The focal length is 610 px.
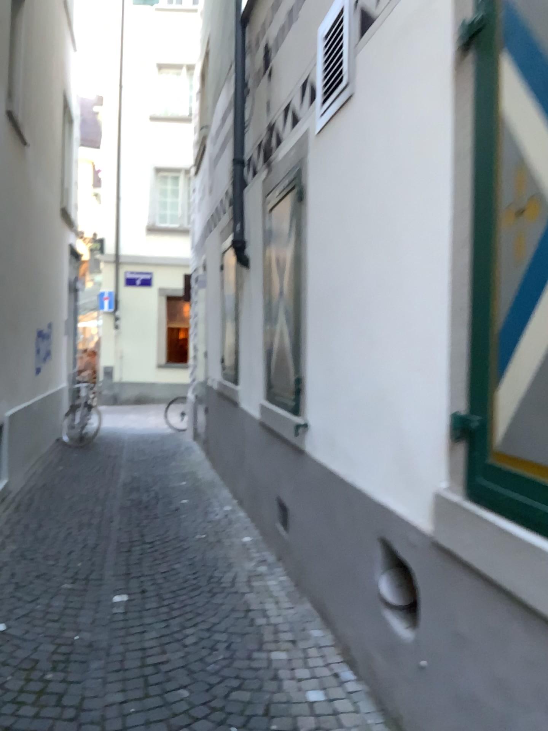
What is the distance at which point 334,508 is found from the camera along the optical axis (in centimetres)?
298

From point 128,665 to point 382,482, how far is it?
139 cm

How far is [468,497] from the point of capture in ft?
5.76

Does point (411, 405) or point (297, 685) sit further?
point (297, 685)

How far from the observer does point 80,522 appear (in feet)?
15.5

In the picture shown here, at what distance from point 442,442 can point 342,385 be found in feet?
3.30

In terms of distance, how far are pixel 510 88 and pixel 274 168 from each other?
111 inches

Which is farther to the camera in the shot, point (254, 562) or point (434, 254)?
point (254, 562)

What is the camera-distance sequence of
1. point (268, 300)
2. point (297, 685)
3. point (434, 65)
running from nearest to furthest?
point (434, 65), point (297, 685), point (268, 300)

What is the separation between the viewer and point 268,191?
14.4 ft

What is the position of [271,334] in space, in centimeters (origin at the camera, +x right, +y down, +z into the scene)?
(-1, -17, 442)

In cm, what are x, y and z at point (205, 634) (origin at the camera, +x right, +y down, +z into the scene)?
(-33, 134, 296)

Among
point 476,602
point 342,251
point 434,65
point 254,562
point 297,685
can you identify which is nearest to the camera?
point 476,602

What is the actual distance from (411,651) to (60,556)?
2.66m

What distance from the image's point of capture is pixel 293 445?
12.3 ft

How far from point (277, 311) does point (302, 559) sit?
1.66 m

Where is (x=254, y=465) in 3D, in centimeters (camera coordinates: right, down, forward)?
(-15, 87, 491)

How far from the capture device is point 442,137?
6.32ft

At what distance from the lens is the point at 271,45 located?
434 cm

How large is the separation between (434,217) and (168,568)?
2831 millimetres

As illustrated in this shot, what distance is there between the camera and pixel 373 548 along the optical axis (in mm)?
2453

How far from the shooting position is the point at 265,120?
451cm
